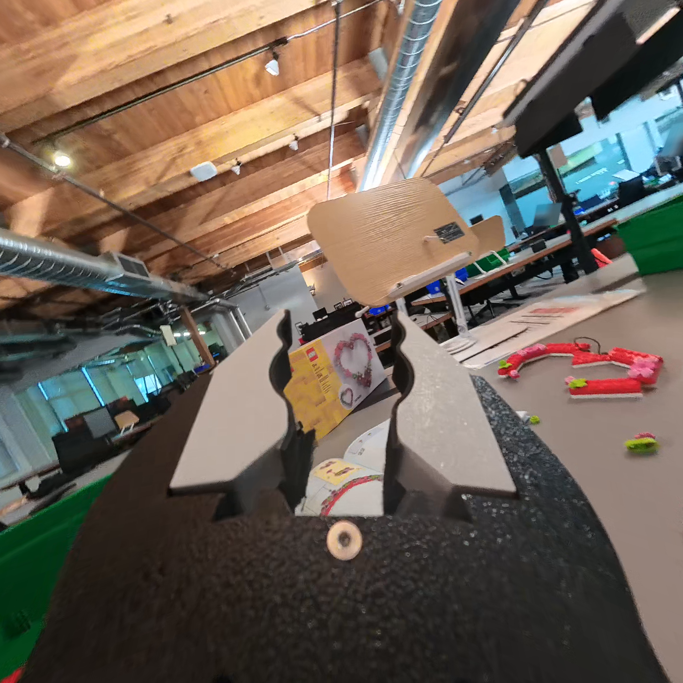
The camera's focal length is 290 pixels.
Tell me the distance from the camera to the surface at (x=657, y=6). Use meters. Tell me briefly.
The camera is 0.40 m from the surface at (x=657, y=6).
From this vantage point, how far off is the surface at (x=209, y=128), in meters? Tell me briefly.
3.13 m or so.
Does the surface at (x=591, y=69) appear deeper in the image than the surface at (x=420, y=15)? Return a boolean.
False
